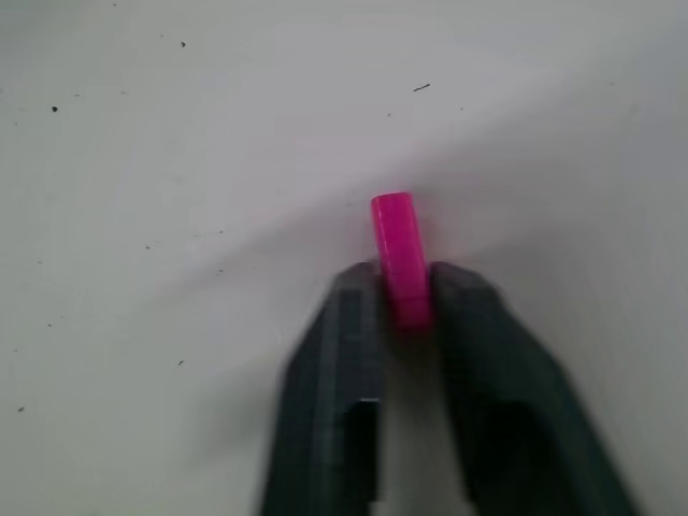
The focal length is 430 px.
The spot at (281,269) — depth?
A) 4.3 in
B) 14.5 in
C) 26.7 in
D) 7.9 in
A
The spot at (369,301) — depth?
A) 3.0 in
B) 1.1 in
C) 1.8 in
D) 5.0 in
A
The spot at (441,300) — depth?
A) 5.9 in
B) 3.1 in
B
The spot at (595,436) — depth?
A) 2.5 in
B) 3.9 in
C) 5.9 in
A
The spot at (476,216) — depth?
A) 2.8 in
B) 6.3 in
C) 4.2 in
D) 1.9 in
C
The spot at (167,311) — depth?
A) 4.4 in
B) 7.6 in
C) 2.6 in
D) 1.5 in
A
